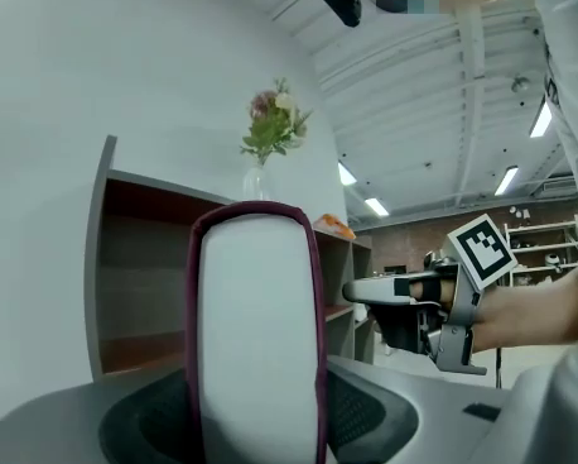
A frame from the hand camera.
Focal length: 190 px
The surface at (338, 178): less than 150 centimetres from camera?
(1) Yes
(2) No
1
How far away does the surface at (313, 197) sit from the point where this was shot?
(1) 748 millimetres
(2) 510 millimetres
1
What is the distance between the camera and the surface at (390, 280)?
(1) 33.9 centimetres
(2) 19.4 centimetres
2
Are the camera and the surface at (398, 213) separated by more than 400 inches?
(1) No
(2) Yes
1
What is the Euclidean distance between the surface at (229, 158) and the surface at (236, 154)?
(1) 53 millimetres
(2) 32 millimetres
2
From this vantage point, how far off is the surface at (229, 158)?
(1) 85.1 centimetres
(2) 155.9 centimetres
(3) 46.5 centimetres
3
